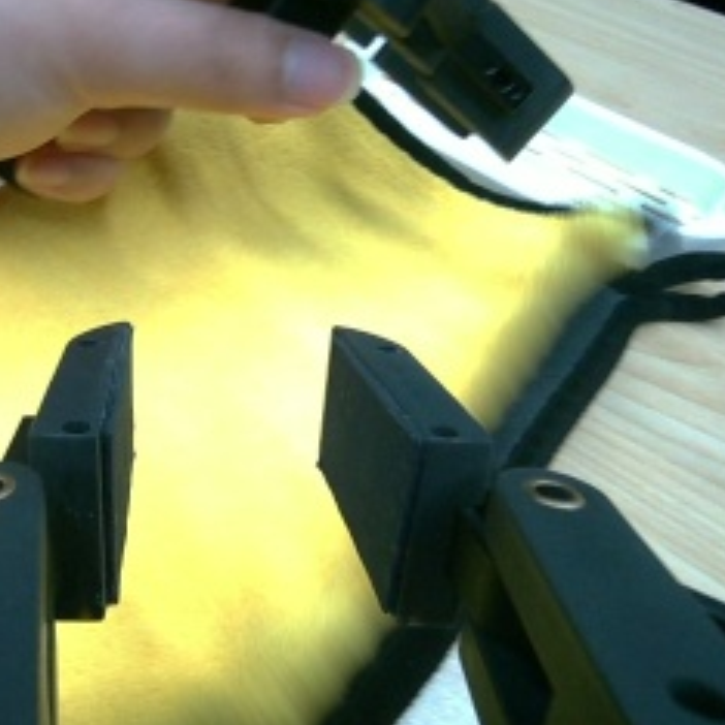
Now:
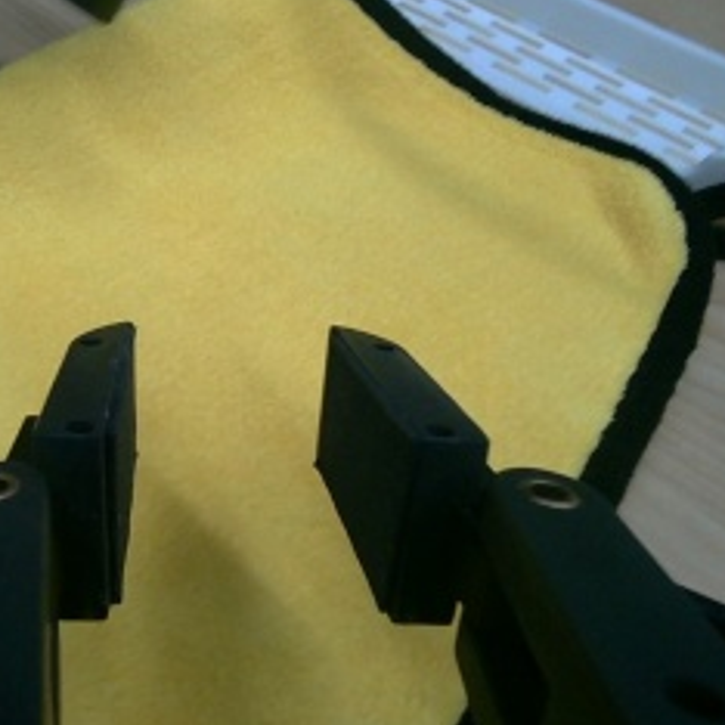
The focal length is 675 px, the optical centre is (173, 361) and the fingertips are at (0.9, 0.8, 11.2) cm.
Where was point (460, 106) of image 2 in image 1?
[441, 191]
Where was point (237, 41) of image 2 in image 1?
[248, 134]
